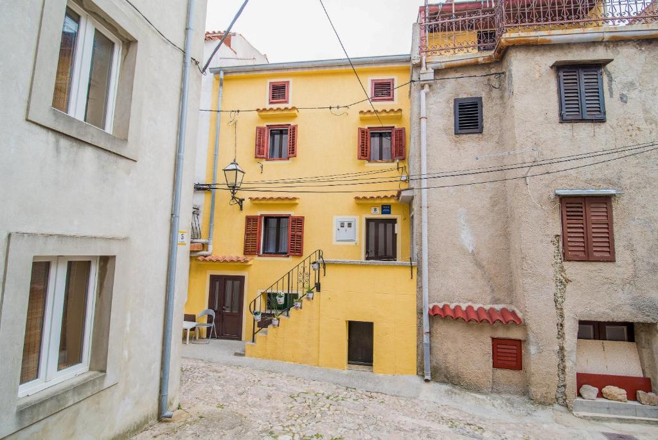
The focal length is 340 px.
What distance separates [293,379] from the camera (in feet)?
25.7

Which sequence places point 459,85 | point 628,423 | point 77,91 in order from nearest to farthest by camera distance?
point 77,91 < point 628,423 < point 459,85

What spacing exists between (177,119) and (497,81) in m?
7.91

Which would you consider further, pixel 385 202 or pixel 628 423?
pixel 385 202

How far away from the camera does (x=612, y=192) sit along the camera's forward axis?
289 inches

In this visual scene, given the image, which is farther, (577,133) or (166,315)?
(577,133)

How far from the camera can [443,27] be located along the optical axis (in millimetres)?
10250

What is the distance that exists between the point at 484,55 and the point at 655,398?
849cm

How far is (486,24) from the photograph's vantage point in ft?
33.1

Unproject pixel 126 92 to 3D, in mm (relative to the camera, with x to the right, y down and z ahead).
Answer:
(-2608, -1638, 4383)

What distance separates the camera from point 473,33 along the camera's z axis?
10094 mm

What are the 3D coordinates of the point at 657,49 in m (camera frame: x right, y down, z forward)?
(7.49, -3.88, 7.75)

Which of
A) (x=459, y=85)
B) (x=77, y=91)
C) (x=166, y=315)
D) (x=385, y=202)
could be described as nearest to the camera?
(x=77, y=91)

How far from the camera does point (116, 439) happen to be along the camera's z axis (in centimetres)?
423

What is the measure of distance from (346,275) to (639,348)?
6.63 meters

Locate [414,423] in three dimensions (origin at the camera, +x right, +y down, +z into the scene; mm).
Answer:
(1511, 3610, 6027)

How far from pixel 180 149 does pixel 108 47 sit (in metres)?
1.57

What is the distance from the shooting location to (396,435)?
554cm

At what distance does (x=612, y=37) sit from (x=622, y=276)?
17.7 ft

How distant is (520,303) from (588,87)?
5268mm

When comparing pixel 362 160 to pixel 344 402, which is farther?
pixel 362 160

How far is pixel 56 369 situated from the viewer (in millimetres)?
3639

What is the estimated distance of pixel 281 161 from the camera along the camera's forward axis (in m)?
12.2
